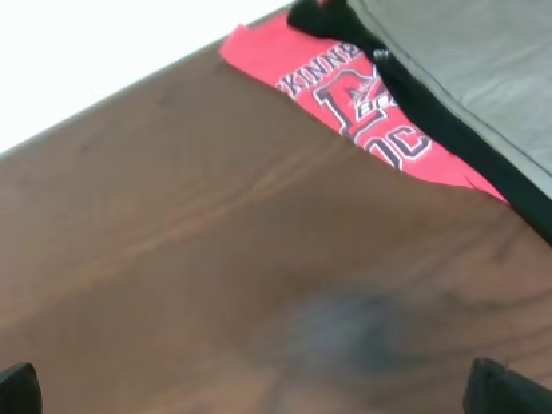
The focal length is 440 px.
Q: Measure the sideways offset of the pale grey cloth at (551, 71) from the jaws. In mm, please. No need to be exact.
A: right 275 millimetres
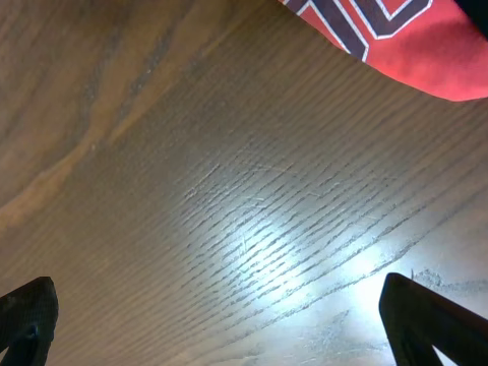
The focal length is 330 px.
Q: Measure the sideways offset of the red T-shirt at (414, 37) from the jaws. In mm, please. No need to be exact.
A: right 93 millimetres
